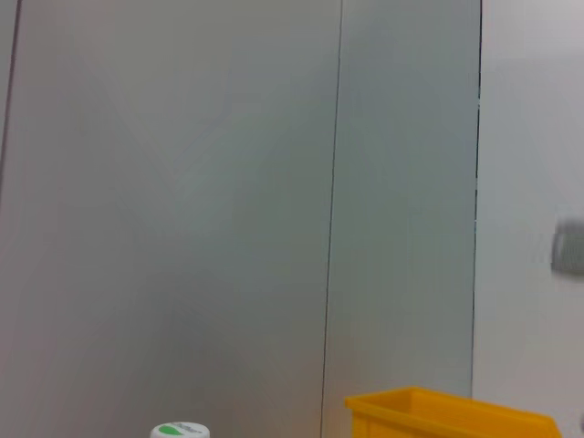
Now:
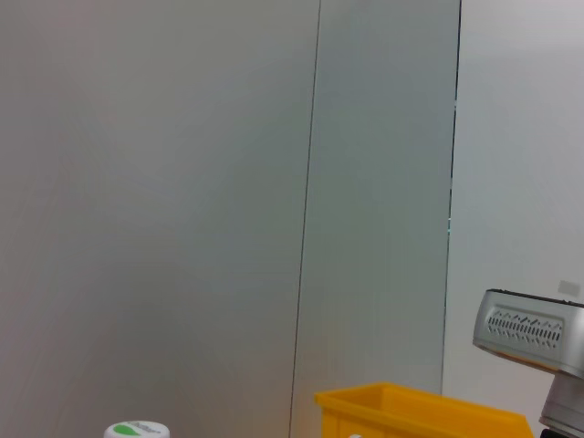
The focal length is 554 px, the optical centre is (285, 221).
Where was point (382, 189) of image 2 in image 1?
[407, 195]
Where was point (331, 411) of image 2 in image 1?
[361, 415]
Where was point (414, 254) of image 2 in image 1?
[440, 259]
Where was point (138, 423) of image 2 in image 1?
[180, 424]
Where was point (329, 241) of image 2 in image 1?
[355, 248]
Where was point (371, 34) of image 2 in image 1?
[392, 44]
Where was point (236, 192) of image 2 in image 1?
[264, 204]
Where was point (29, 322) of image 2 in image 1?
[75, 331]
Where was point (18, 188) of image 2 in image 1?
[63, 206]
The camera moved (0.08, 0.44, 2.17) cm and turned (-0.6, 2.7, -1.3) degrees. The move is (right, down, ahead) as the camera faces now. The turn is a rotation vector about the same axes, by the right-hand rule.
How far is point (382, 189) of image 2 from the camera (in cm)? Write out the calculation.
Match in image 1: (407, 195)
Lens distortion: small
Corrected for the turn = (407, 195) rotated by (0.6, -2.7, 1.3) degrees = (381, 192)
Shift in y = 192 - 189 = 3 px, too small to triangulate
Depth ≈ 83.4 cm
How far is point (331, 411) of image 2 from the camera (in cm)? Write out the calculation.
Match in image 1: (361, 415)
Lens distortion: small
Corrected for the turn = (361, 415) rotated by (0.6, -2.7, 1.3) degrees = (330, 409)
Shift in y = 409 - 411 = -2 px, too small to triangulate
Depth ≈ 61.8 cm
